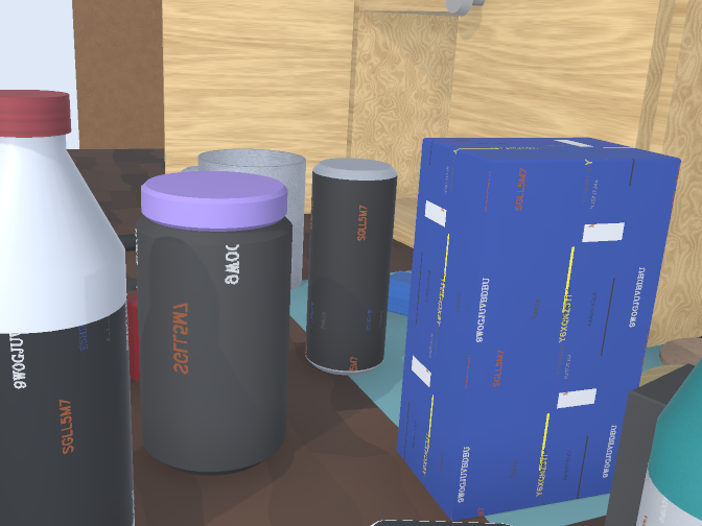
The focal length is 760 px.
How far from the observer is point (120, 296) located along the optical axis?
0.276m

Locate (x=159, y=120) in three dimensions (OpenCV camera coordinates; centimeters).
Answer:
(-56.9, -42.3, 222.4)

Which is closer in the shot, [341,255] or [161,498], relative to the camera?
[161,498]

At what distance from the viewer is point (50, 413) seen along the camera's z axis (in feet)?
0.854

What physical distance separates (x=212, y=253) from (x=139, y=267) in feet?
0.146

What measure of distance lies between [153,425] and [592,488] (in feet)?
0.715

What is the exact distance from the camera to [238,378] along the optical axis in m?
0.355

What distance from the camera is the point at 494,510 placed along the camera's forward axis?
1.168 ft

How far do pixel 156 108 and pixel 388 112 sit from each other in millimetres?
1485

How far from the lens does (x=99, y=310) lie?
0.865ft

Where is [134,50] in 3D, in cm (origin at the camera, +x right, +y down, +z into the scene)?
(-62.1, -60.9, 214.1)

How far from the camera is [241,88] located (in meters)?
0.831

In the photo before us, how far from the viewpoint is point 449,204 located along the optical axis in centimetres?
33.4

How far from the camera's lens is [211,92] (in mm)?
823

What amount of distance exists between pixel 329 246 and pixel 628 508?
232mm

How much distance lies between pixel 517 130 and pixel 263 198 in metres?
0.329

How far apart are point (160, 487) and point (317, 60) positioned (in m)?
0.593

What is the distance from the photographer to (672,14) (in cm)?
49.4

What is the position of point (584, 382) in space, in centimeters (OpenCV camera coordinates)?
(10.7, 5.5, 35.1)
